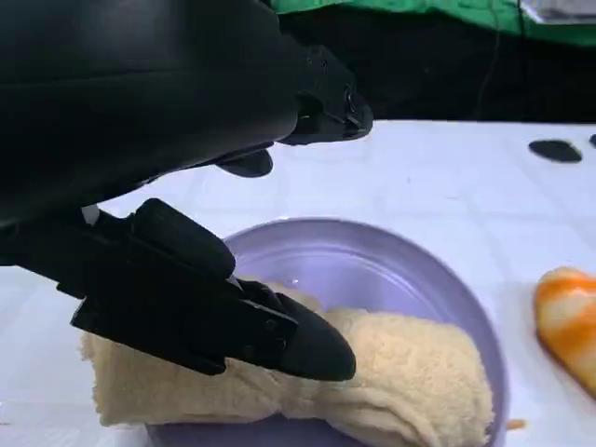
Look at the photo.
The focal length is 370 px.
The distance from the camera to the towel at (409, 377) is 151 mm.
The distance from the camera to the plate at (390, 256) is 263 mm.
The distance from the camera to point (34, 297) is 254 mm.
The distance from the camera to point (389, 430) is 146 mm.
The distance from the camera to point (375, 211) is 329 mm.
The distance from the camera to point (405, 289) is 248 mm.
